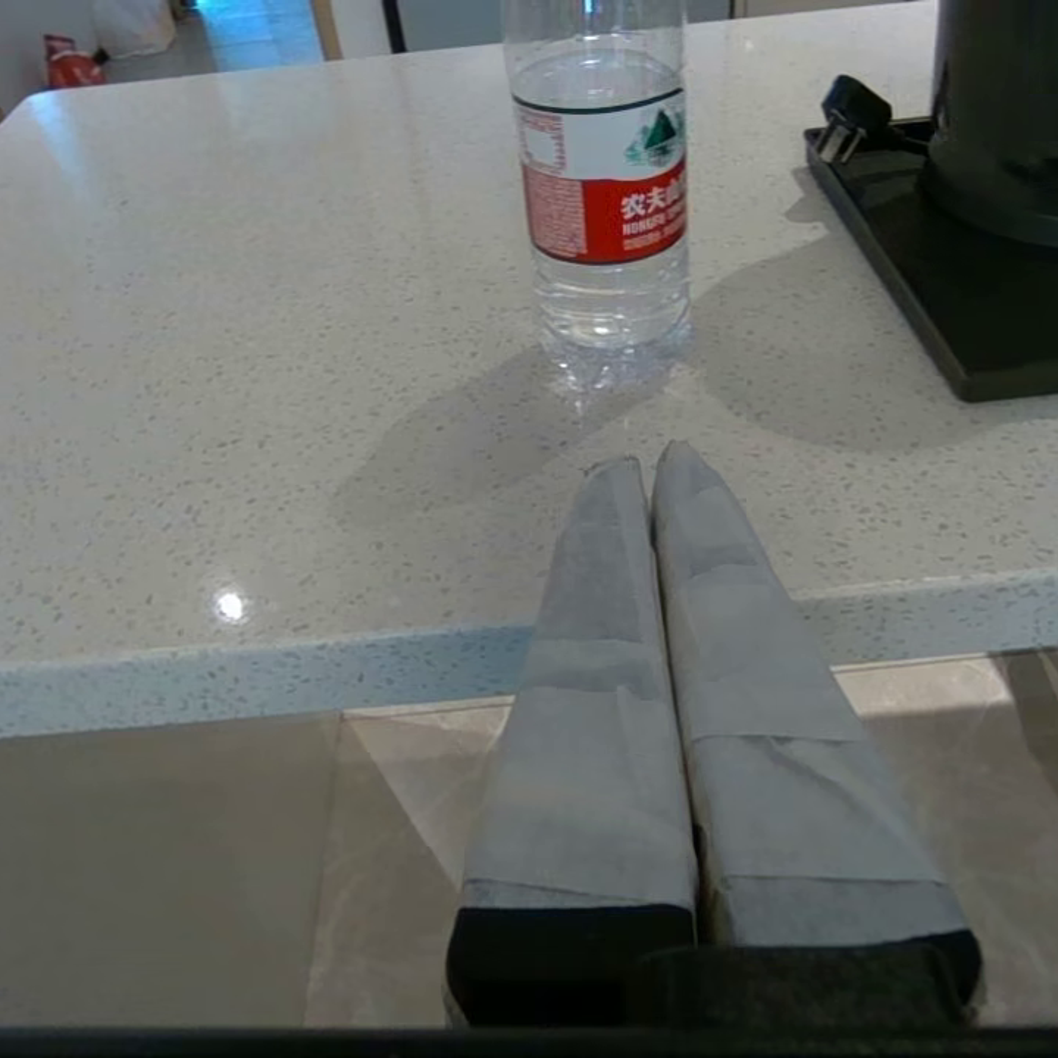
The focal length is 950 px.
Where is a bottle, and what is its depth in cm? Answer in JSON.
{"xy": [594, 49], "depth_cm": 29.7}
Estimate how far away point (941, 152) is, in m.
0.45
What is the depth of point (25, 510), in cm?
36.8
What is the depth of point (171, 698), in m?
0.32
